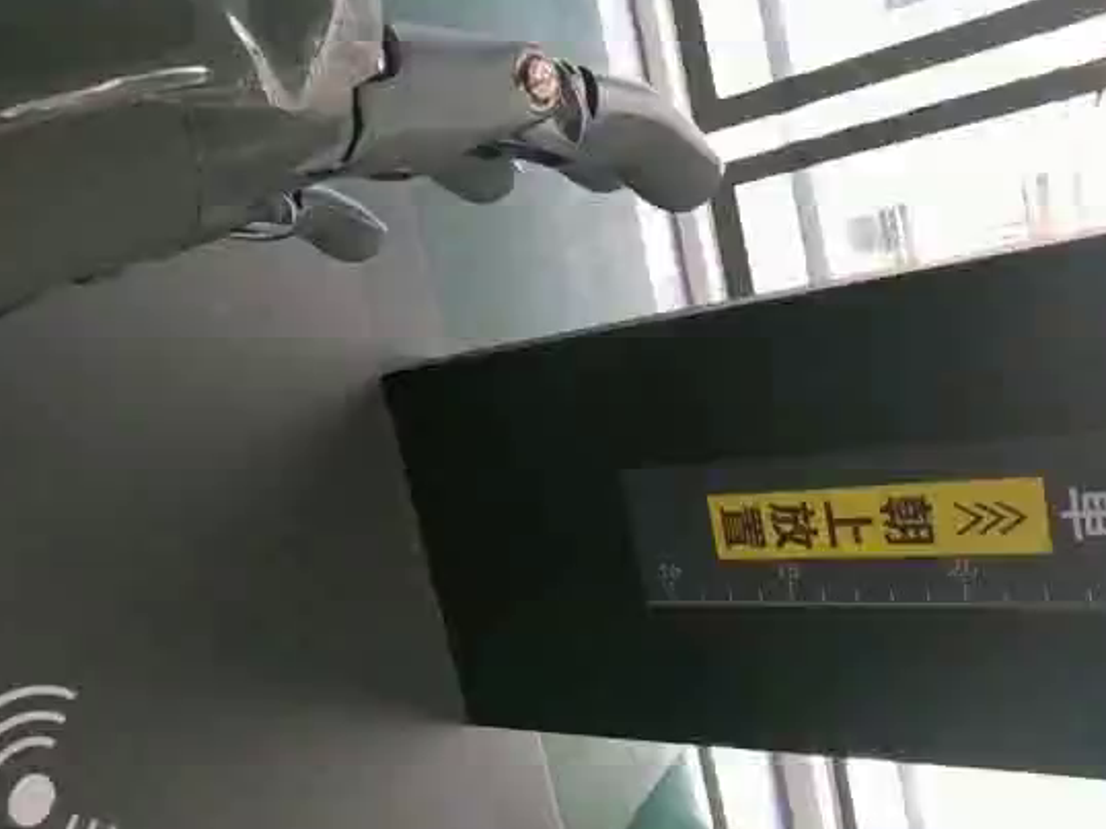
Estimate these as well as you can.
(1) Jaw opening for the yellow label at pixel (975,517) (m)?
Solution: 0.016 m
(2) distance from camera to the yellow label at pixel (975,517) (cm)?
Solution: 19.1 cm
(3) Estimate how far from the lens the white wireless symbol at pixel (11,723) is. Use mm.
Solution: 164 mm
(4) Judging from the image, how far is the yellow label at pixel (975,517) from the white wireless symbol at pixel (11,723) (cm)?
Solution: 20.0 cm
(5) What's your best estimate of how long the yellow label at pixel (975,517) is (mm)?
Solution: 73 mm
